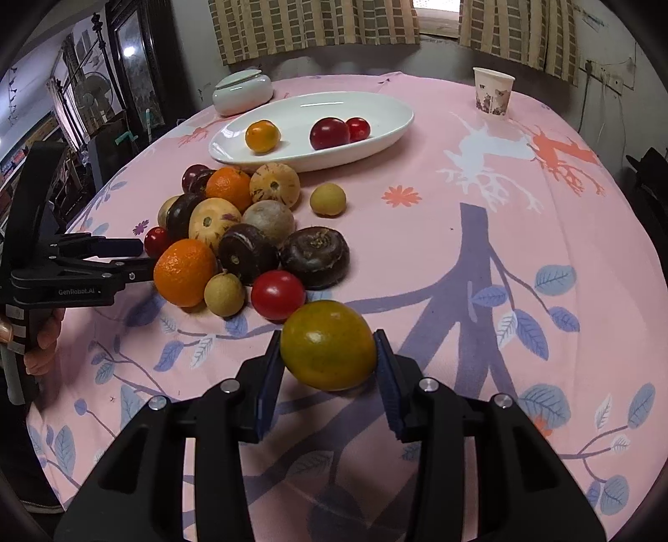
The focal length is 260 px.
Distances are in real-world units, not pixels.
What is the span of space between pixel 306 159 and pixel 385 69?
3.234ft

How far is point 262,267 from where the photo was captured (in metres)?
0.149

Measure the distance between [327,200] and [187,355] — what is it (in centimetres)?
14.8

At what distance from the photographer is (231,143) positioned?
0.299 metres

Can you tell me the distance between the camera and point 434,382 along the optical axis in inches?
2.94

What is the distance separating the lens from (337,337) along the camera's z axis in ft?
0.311

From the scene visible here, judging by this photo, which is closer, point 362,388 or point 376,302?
point 362,388

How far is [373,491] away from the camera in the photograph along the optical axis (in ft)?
0.278

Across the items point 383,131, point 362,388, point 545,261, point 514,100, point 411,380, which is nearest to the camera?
point 411,380

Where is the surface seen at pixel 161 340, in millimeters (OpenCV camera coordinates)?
(-119, 48, 148)

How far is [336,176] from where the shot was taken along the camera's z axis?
0.231 meters

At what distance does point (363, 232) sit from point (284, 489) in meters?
0.171

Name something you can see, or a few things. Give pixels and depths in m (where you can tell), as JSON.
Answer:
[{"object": "white plate", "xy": [388, 125]}, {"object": "yellow-green fruit", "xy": [328, 350], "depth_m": 0.093}]

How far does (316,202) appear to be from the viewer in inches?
7.60

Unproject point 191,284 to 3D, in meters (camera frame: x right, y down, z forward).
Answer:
(-0.085, 0.007, 0.142)

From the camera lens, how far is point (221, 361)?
0.446ft

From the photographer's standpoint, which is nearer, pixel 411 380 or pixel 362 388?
pixel 411 380

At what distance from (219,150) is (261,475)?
324 mm
